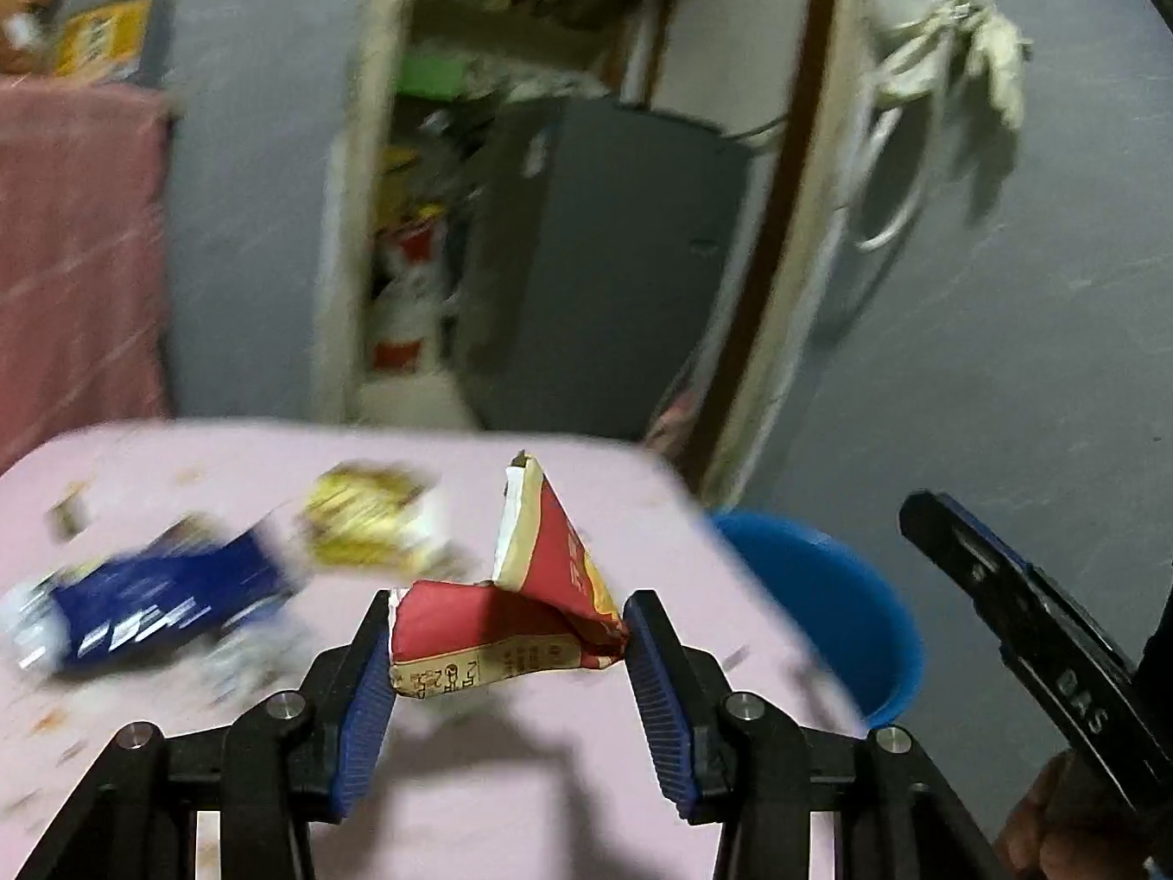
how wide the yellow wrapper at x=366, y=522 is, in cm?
Somewhere near 7.0 cm.
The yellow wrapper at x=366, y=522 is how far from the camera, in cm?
Somewhere near 24.4 cm.
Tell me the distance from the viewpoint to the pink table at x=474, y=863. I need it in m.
The pink table at x=474, y=863 sits about 0.127 m away.
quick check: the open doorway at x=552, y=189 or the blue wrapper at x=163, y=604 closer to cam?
I'd say the blue wrapper.
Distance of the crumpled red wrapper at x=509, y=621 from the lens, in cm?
Depth: 10.7 cm.
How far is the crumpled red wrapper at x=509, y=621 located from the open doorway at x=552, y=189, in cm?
Just about 100.9 cm.
